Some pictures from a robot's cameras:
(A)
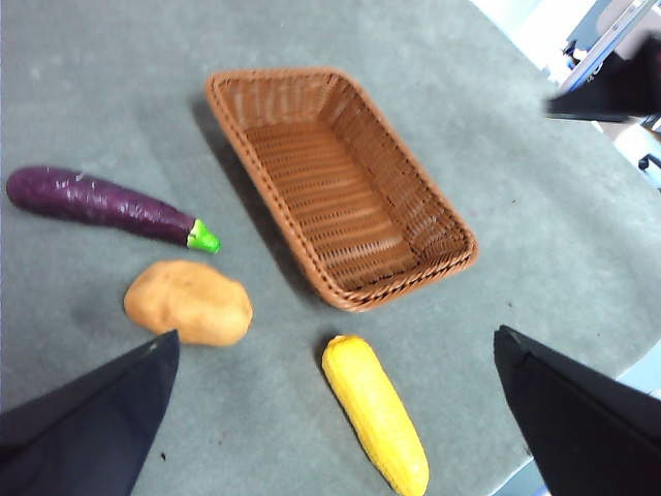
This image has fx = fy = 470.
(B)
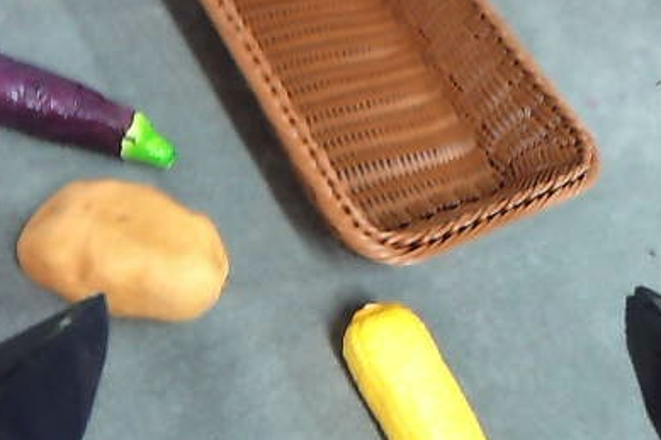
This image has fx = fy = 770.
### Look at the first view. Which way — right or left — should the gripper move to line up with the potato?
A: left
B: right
A: left

